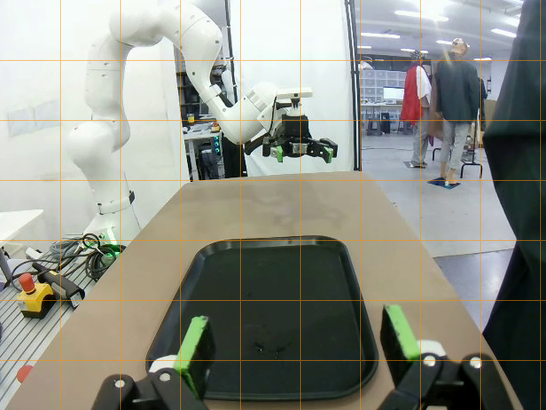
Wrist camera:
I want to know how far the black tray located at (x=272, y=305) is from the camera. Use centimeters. Roughly 42.3 centimetres.
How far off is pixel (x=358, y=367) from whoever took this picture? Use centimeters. Roughly 30.9 centimetres.
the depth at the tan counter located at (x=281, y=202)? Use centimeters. Roughly 77.9 centimetres.
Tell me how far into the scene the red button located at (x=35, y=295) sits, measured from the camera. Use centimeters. Roughly 58.1 centimetres.
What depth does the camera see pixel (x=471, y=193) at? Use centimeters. Roughly 327.2 centimetres.
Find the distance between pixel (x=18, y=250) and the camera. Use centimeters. Roughly 199.0 centimetres.
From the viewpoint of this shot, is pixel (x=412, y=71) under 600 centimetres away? Yes.
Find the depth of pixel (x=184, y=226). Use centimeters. Roughly 68.7 centimetres.
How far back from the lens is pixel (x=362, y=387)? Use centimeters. Roughly 27.4 centimetres.
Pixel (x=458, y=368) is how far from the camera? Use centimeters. Roughly 8.5 centimetres.
